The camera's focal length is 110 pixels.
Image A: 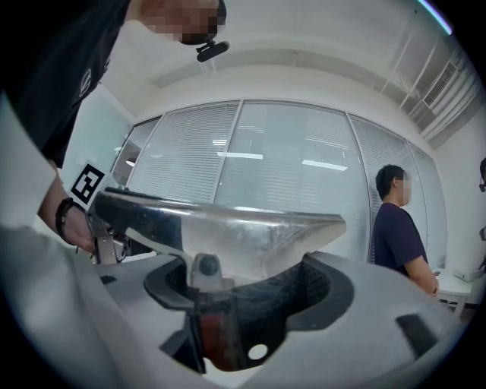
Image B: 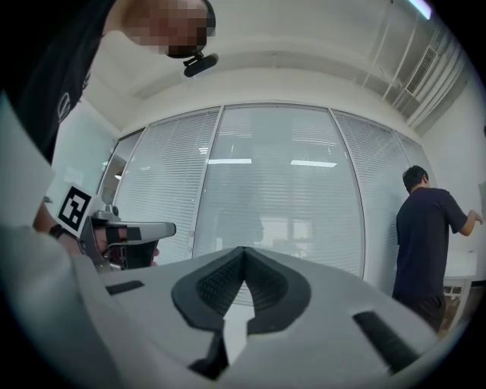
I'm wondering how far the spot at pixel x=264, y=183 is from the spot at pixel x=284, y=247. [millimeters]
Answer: 398 millimeters
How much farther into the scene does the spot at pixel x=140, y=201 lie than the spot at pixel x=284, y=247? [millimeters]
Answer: 230 millimeters
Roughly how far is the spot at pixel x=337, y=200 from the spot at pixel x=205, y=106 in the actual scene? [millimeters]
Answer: 1525 millimeters
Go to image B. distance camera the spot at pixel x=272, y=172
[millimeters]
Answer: 736 millimeters
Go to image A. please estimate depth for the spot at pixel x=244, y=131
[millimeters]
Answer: 917 millimeters
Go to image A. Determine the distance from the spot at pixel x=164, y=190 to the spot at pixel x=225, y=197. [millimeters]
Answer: 562 millimeters
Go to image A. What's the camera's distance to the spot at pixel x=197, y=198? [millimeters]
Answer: 776 millimeters
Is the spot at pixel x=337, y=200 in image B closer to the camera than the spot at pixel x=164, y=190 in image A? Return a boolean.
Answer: true
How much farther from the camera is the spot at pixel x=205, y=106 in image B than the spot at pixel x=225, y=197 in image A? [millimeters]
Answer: 342 millimeters
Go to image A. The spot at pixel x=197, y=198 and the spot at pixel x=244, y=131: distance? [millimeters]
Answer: 671 millimeters
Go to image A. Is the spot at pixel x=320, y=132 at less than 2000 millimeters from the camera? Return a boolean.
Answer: true
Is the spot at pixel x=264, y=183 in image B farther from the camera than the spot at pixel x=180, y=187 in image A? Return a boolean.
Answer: false
